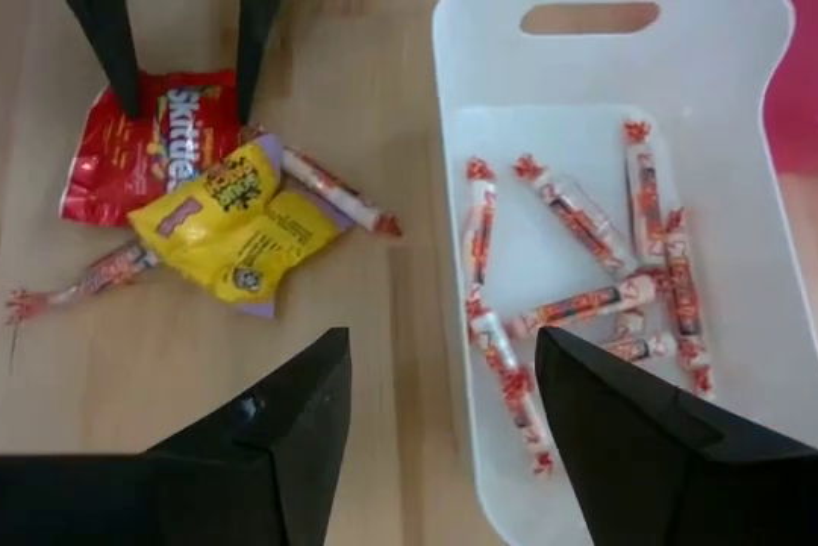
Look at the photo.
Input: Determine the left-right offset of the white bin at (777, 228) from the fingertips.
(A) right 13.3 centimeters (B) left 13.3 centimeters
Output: (A)
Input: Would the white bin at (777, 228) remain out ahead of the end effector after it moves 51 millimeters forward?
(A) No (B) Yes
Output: (B)
